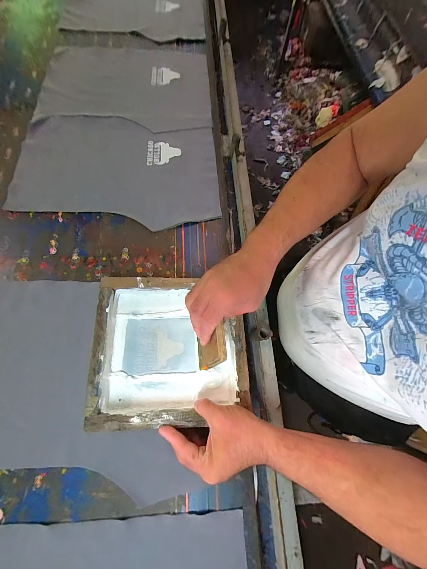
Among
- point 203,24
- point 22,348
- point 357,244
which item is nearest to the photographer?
point 357,244

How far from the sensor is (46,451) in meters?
0.370

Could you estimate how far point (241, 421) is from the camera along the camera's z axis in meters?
0.324

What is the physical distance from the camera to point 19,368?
1.369 ft

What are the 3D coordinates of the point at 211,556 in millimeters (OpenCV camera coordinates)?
(-3, 394, 340)

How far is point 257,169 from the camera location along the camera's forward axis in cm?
179.2

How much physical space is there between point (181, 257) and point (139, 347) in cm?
20.1

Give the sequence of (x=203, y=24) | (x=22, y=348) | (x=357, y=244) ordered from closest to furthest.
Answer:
1. (x=357, y=244)
2. (x=22, y=348)
3. (x=203, y=24)

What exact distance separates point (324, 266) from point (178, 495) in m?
0.417

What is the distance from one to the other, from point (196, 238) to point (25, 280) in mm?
352

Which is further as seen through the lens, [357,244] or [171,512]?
[171,512]

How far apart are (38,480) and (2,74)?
3.216ft

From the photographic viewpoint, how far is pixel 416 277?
236 millimetres

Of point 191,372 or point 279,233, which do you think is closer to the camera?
point 279,233

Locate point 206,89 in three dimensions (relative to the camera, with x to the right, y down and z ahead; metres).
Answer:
(-0.022, -0.579, 0.697)

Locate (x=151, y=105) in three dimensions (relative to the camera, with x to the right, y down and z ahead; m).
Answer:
(-0.170, -0.489, 0.643)

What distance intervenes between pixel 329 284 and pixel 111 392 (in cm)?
39.1

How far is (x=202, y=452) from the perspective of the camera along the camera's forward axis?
31.7 cm

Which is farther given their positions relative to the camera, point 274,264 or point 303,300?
point 303,300

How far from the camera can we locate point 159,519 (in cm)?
34.9

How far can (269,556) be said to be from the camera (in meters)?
0.409

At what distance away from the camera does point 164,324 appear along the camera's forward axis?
1.469ft

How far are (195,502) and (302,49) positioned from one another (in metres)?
2.894
